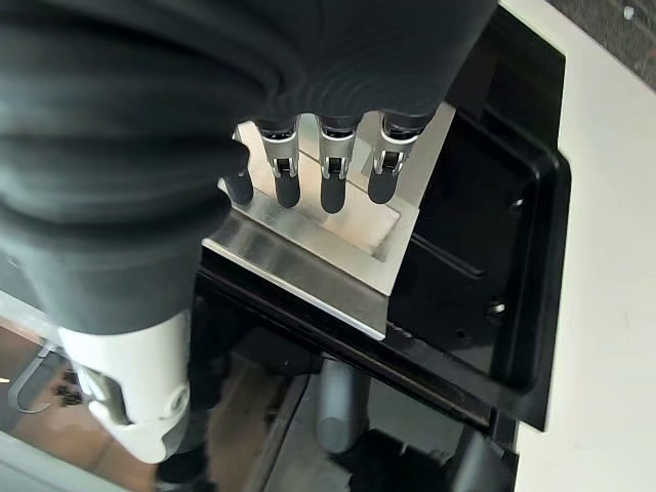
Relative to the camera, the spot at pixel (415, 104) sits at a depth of 3.2 inches.
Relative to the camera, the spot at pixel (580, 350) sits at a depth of 11.2 inches.
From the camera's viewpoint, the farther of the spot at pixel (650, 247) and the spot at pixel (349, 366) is the spot at pixel (650, 247).
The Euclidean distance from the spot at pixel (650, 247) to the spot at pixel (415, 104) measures 17.7 inches.
